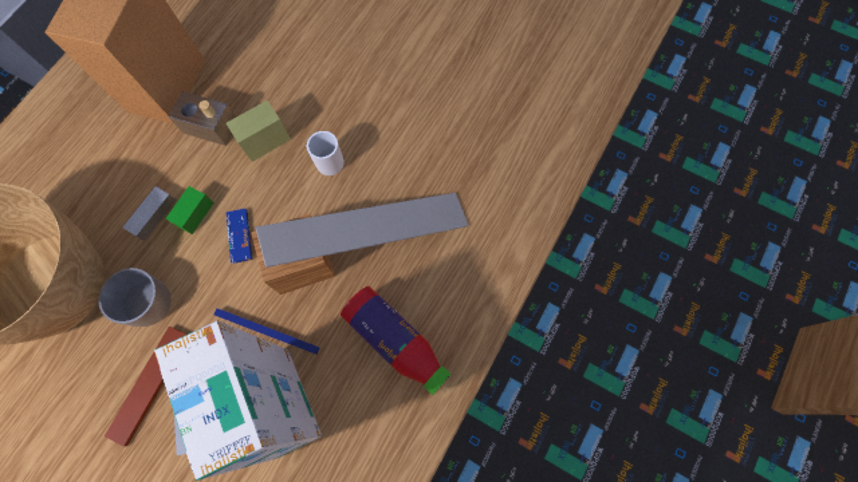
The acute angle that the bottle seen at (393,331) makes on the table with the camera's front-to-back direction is 43 degrees.
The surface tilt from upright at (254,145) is 0 degrees.
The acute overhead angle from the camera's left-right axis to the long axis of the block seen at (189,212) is 63 degrees.
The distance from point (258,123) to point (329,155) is 9.8 cm.
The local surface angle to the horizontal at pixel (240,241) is 1 degree.
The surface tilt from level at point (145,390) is 1 degree.
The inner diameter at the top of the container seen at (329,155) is 3.3 cm.
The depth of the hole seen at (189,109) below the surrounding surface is 1.1 cm.
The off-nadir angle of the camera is 18 degrees.
